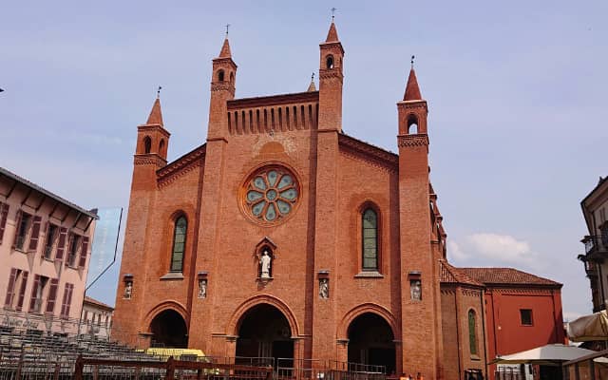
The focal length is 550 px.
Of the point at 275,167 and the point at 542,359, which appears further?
the point at 275,167

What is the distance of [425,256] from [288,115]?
10.7 metres

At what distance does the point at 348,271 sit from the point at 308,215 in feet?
11.9

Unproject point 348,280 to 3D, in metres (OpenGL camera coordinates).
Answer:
(2.15, -4.42, -26.94)

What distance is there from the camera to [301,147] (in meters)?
29.7

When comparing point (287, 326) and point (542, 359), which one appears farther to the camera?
point (287, 326)

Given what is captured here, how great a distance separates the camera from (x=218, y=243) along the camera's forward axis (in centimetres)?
2945

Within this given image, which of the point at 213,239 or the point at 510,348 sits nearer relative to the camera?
the point at 213,239

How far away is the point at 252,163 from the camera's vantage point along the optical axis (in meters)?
30.4

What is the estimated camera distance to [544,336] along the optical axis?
38969 mm

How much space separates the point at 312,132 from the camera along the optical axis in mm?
29703

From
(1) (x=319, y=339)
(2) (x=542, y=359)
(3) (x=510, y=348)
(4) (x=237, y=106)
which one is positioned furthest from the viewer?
(3) (x=510, y=348)

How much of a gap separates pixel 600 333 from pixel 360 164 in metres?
18.5

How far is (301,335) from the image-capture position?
26656mm

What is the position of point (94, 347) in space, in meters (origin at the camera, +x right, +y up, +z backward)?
(-9.31, -6.99, -24.55)

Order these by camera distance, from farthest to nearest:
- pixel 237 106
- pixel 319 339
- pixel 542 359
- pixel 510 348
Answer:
pixel 510 348 > pixel 237 106 > pixel 319 339 > pixel 542 359

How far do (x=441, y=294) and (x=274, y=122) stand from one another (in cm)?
1328

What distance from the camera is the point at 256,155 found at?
3045cm

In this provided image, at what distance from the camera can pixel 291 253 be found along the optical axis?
92.7 feet

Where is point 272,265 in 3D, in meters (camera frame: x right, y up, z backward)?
(-1.63, -3.87, -28.31)

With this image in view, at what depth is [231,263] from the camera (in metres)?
29.0

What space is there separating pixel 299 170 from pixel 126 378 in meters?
15.1

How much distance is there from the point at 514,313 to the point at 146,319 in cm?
2574
